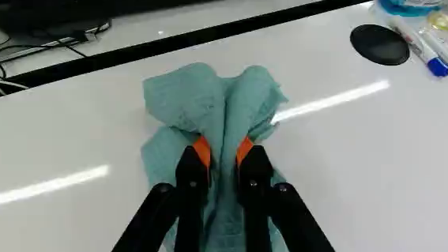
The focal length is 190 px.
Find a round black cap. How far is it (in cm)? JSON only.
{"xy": [380, 44], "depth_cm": 29.6}
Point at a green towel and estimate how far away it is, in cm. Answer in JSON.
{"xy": [188, 99], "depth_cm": 17.8}
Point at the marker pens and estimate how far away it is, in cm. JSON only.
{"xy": [424, 54], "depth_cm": 27.6}
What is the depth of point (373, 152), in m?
0.218
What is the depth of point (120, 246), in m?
0.091
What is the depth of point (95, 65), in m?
0.287
